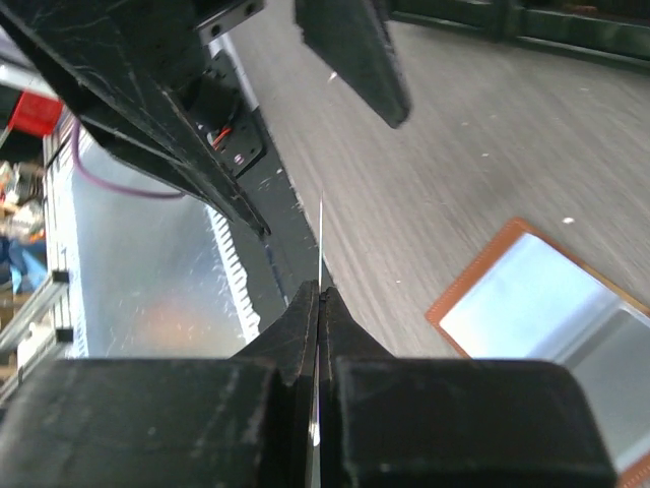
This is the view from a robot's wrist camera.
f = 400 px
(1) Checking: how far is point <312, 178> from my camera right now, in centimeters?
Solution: 42.0 centimeters
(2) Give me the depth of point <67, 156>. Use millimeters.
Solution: 842 millimeters
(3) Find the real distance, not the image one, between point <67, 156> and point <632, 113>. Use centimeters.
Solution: 95.9 centimeters
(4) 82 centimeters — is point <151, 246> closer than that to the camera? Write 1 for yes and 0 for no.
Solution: 1
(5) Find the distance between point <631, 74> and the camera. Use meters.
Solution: 0.266 meters
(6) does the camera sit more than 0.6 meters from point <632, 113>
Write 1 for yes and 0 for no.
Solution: 0
